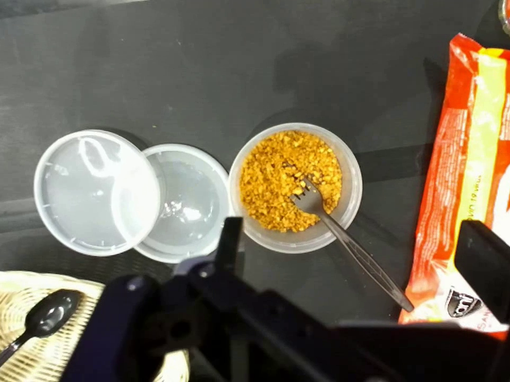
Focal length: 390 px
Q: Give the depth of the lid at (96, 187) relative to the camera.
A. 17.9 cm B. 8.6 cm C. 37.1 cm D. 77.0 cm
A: C
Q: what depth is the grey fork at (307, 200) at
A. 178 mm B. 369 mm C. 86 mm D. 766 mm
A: B
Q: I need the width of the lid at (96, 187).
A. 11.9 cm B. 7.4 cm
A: A
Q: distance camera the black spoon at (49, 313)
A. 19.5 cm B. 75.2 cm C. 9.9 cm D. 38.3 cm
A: D
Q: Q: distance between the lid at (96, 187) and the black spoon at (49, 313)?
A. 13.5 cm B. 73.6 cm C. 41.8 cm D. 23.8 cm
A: A
